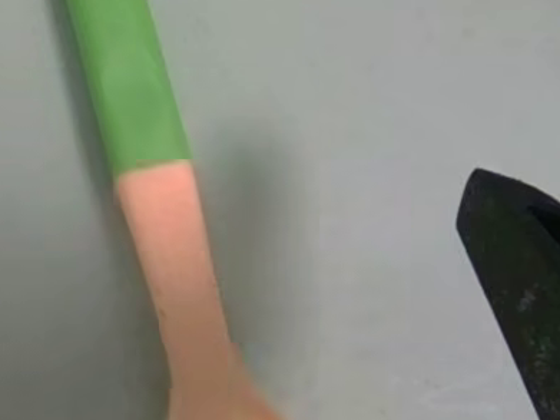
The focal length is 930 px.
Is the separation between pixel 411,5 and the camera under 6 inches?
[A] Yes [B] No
B
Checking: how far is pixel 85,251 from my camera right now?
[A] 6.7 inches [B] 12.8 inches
A
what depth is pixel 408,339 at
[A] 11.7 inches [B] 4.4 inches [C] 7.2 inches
C
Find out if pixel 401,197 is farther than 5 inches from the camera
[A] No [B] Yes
B
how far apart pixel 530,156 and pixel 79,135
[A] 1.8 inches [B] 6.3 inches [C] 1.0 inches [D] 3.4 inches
D
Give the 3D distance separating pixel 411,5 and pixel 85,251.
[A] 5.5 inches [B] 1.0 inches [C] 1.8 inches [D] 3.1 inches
D
